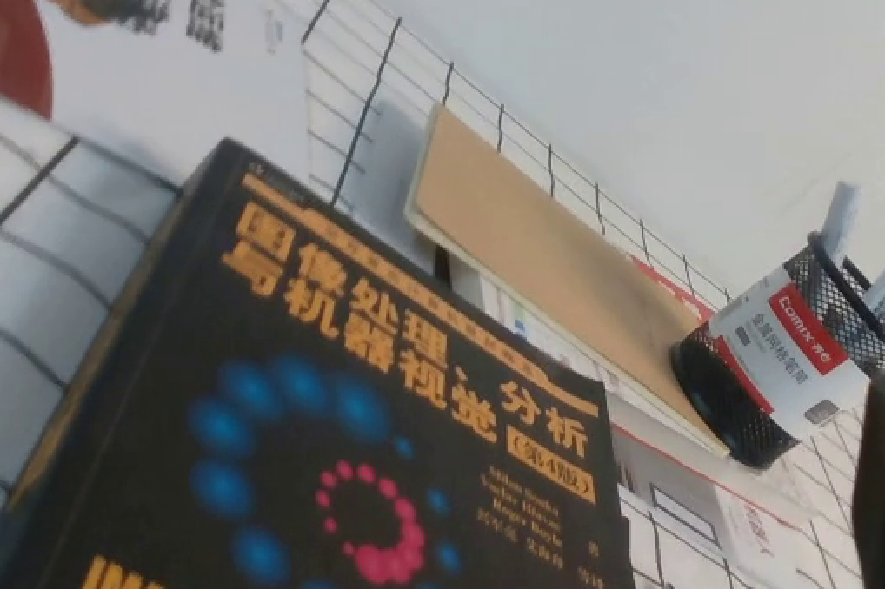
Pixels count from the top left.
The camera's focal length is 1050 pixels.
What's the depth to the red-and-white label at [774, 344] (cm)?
52.5 cm

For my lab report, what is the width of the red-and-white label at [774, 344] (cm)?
4.8 cm

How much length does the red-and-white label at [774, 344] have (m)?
0.074 m

